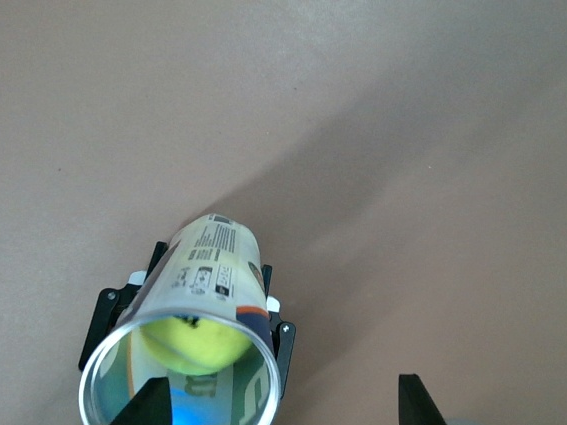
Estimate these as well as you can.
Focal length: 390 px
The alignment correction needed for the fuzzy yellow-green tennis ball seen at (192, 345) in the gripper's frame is 0.049m left and 0.004m up.
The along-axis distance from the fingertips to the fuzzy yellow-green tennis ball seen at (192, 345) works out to 0.031m.
